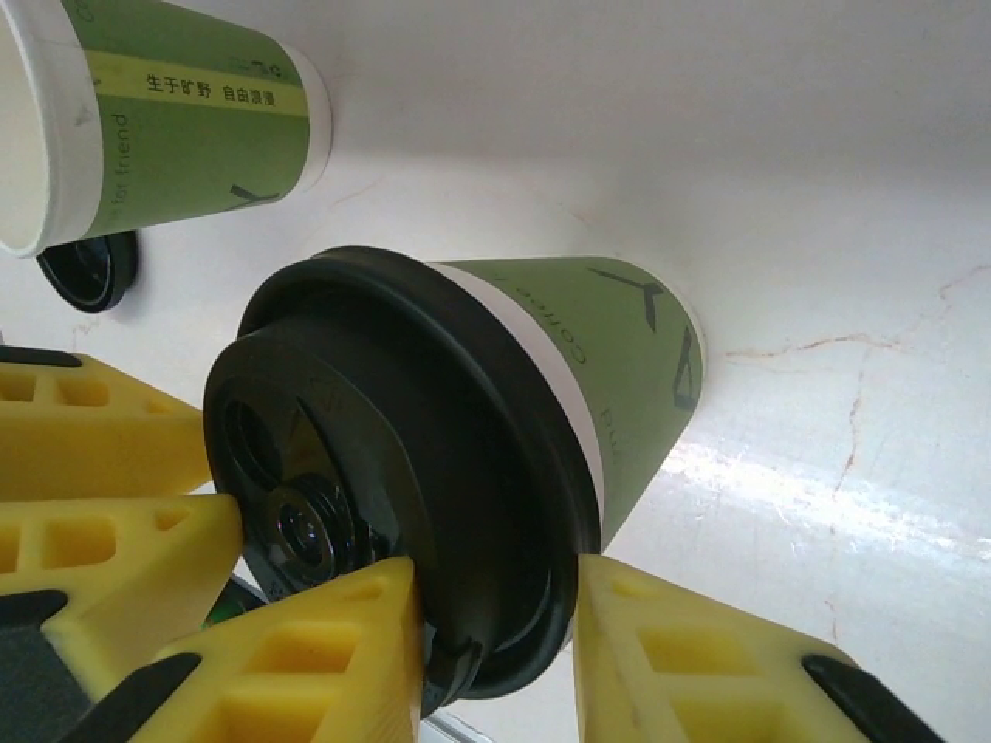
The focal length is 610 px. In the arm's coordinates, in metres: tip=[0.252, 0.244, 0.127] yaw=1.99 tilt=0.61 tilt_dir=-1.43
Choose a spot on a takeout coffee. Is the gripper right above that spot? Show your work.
Takeout coffee: at (621, 387)
Where the gripper would land: (501, 588)
Error right in the picture ≈ 0.000 m
Error up in the picture ≈ 0.021 m
Picture right, in the arm's axes = (cos(yaw), sin(yaw)) = (cos(1.99), sin(1.99)) = (-0.407, 0.913)
Picture up, in the arm's axes = (-sin(yaw), cos(yaw)) = (-0.913, -0.407)
Move = error right × picture right + error up × picture up = 0.000 × (-0.407, 0.913) + 0.021 × (-0.913, -0.407) = (-0.019, -0.009) m
Target = tip + move = (0.252, 0.244) + (-0.019, -0.009) = (0.233, 0.235) m
Length of the move = √((-0.019)² + (-0.009)²) = 0.021 m
Lined up (within 0.02 m)? 0.021 ≥ 0.02, so no
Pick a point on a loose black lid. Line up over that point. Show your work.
Loose black lid: at (85, 271)
Where the gripper would land: (501, 588)
Error right in the picture ≈ -0.380 m
Error up in the picture ≈ 0.005 m
Picture right, in the arm's axes = (cos(yaw), sin(yaw)) = (cos(1.99), sin(1.99)) = (-0.407, 0.913)
Picture up, in the arm's axes = (-sin(yaw), cos(yaw)) = (-0.913, -0.407)
Move = error right × picture right + error up × picture up = -0.380 × (-0.407, 0.913) + 0.005 × (-0.913, -0.407) = (0.150, -0.349) m
Target = tip + move = (0.252, 0.244) + (0.150, -0.349) = (0.402, -0.105) m
Length of the move = √(0.150² + (-0.349)²) = 0.380 m
Lined up before the move (within 0.02 m)? 0.380 ≥ 0.02, so no
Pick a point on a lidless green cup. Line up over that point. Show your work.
Lidless green cup: at (171, 93)
Where the gripper would land: (501, 588)
Error right in the picture ≈ -0.151 m
Error up in the picture ≈ 0.086 m
Picture right, in the arm's axes = (cos(yaw), sin(yaw)) = (cos(1.99), sin(1.99)) = (-0.407, 0.913)
Picture up, in the arm's axes = (-sin(yaw), cos(yaw)) = (-0.913, -0.407)
Move = error right × picture right + error up × picture up = -0.151 × (-0.407, 0.913) + 0.086 × (-0.913, -0.407) = (-0.017, -0.173) m
Target = tip + move = (0.252, 0.244) + (-0.017, -0.173) = (0.235, 0.071) m
Length of the move = √((-0.017)² + (-0.173)²) = 0.174 m
Lined up before the move (within 0.02 m)? 0.174 ≥ 0.02, so no
